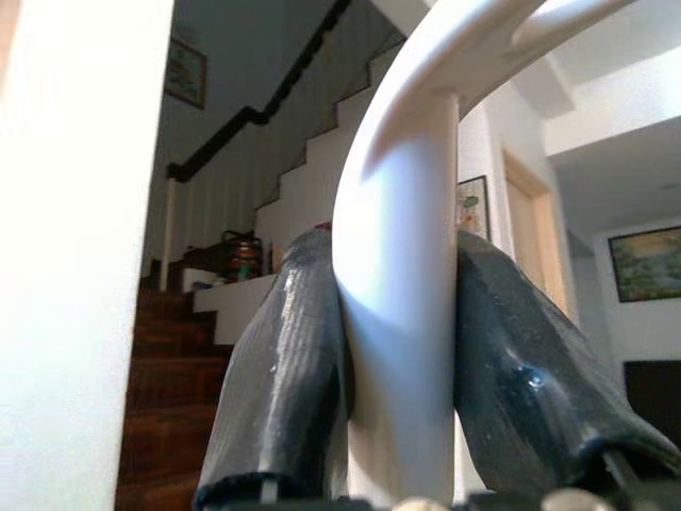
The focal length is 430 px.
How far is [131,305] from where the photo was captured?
57.8cm

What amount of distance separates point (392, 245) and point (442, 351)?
0.065 ft

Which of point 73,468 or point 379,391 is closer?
point 379,391

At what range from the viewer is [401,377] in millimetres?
70

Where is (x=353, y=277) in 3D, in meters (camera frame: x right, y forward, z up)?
(0.002, 0.069, -0.005)

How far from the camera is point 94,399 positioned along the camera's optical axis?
0.54 metres

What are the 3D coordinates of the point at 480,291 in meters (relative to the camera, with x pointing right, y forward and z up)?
(0.022, 0.067, -0.007)

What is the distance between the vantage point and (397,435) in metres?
0.07

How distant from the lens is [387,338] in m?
0.07

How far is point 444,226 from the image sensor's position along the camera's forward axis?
6.9cm

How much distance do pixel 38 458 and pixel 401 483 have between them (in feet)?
1.94

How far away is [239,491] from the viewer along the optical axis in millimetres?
85

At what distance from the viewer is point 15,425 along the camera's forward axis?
485 mm

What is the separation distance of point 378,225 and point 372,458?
1.67 inches

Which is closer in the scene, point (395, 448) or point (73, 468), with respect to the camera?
point (395, 448)

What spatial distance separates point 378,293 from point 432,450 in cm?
3.2

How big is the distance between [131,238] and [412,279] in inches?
23.58

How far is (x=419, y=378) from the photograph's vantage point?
0.230 ft

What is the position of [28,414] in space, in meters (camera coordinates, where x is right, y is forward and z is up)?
(-0.361, 0.492, -0.193)

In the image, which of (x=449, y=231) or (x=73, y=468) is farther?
(x=73, y=468)
